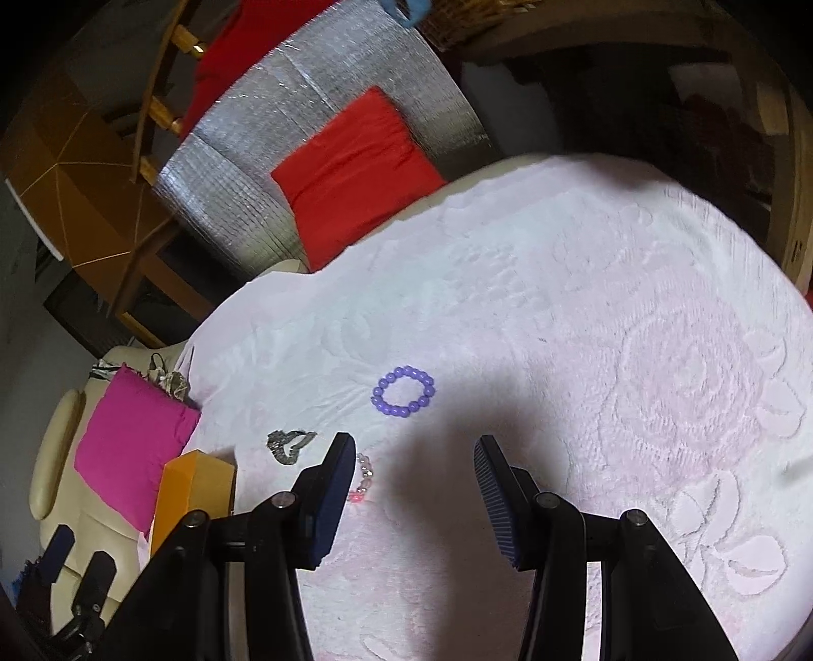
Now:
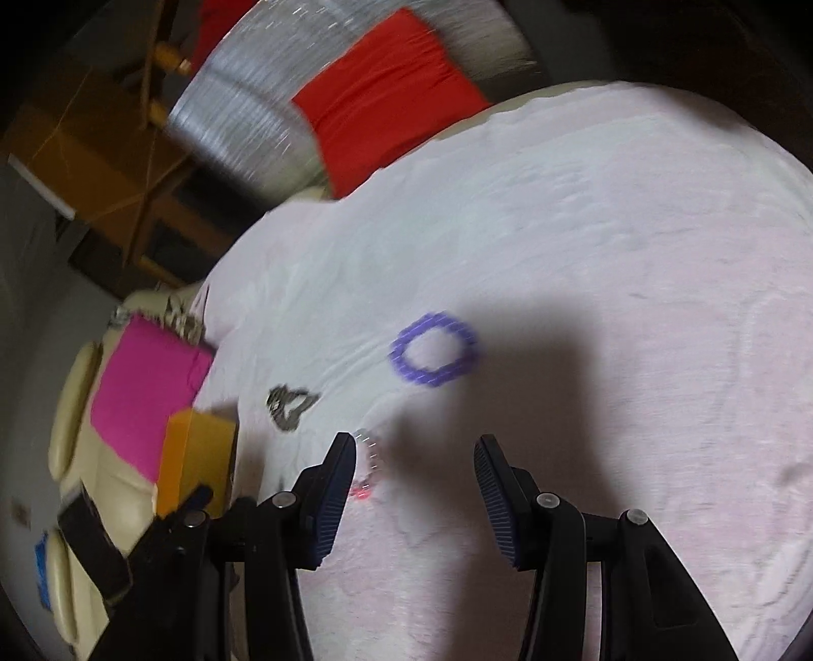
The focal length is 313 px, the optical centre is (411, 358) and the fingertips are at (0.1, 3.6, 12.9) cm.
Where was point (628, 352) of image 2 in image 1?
[538, 380]
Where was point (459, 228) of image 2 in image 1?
[419, 301]
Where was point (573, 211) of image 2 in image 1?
[503, 284]
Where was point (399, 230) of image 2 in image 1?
[372, 303]
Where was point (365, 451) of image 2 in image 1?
[360, 460]
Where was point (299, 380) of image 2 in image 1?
[295, 424]
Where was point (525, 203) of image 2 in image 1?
[469, 278]
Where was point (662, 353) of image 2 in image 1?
[561, 377]
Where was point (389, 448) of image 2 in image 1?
[376, 465]
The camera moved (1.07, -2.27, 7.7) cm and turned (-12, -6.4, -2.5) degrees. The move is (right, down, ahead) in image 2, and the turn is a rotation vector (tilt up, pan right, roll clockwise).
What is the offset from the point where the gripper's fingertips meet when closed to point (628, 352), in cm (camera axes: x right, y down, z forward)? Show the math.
Match in image 1: (538, 380)
Lens distortion: too large to triangulate
Estimated depth ≈ 12.7 cm
Right of the camera ≈ 10.6 cm
Down from the camera ≈ -0.3 cm
From the fingertips = (right, down, depth) − fingertips = (10.6, -0.3, 12.7) − (0.1, 3.6, 12.9) = (10.5, -3.9, -0.2) cm
Between the fingers? no
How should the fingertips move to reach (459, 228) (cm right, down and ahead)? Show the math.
Match in image 1: (419, 301)
Lens distortion: small
With the camera's turn undone = (419, 301) rotated by (12, 6.4, 2.5) degrees = (460, 230)
Shift in y = 230 − 228 = 2 px, too small to triangulate
Estimated depth ≈ 24.5 cm
Right of the camera ≈ 4.0 cm
Down from the camera ≈ -10.9 cm
From the fingertips = (right, down, depth) − fingertips = (4.0, -10.9, 24.5) − (0.1, 3.6, 12.9) = (3.9, -14.5, 11.6) cm
Between the fingers? no
